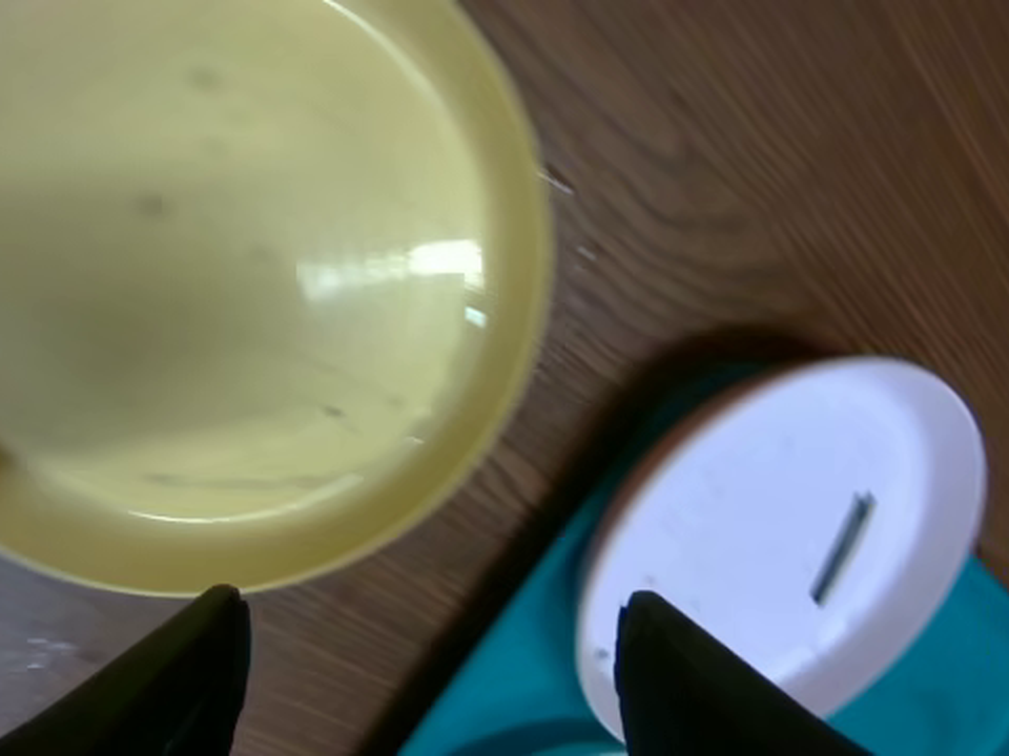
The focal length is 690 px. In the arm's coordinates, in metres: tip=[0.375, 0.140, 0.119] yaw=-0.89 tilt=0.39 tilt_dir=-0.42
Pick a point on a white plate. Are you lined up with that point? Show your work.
White plate: at (787, 534)
Where the gripper would land: (285, 379)
Error right in the image ≈ 0.208 m
Error up in the image ≈ -0.085 m
Image right, in the arm's axes = (cos(yaw), sin(yaw)) = (cos(-0.89), sin(-0.89)) = (0.629, -0.777)
Image up, in the arm's axes = (-sin(yaw), cos(yaw)) = (0.777, 0.629)
Move = error right · image right + error up · image up = 0.208 · (0.629, -0.777) + (-0.085) · (0.777, 0.629) = (0.065, -0.215) m
Goal = tip + move = (0.375, 0.140) + (0.065, -0.215) = (0.440, -0.075) m
Length of the move = √(0.065² + (-0.215)²) = 0.225 m
Lined up (within 0.02 m)? 0.225 ≥ 0.02, so no
